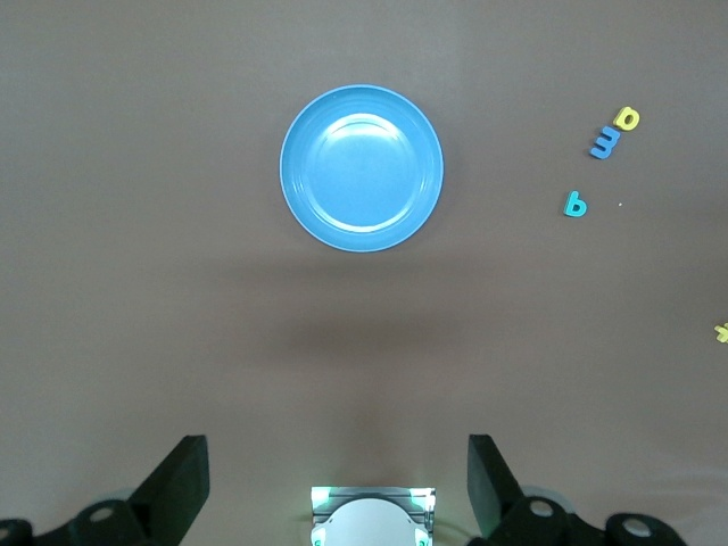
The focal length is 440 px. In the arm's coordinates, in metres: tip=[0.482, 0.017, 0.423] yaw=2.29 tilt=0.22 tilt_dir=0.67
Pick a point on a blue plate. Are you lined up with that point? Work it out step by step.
Blue plate: at (360, 154)
Where the gripper would land: (361, 227)
Error right in the picture ≈ 0.000 m
Error up in the picture ≈ 0.091 m
Picture right, in the arm's axes = (cos(yaw), sin(yaw)) = (cos(2.29), sin(2.29)) = (-0.659, 0.752)
Picture up, in the arm's axes = (-sin(yaw), cos(yaw)) = (-0.752, -0.659)
Move = error right × picture right + error up × picture up = 0.000 × (-0.659, 0.752) + 0.091 × (-0.752, -0.659) = (-0.068, -0.060) m
New position = tip + move = (0.482, 0.017) + (-0.068, -0.060) = (0.414, -0.043) m
Length of the move = √((-0.068)² + (-0.060)²) = 0.091 m
Lined up (within 0.02 m)? 0.091 ≥ 0.02, so no
